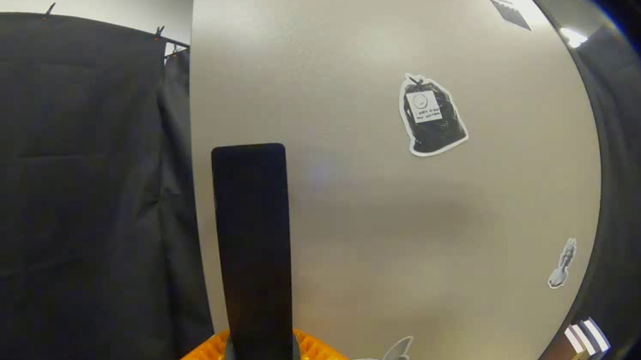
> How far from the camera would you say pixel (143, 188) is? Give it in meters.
Maybe 0.924 meters.
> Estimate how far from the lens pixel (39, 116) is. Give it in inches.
About 22.6 inches from the camera.
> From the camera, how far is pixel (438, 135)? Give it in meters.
Somewhere near 0.172 meters.
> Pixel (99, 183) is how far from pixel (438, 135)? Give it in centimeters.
Straight line: 105.4 centimeters.
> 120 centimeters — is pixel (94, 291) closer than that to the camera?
yes
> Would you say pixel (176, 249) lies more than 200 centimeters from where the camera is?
no
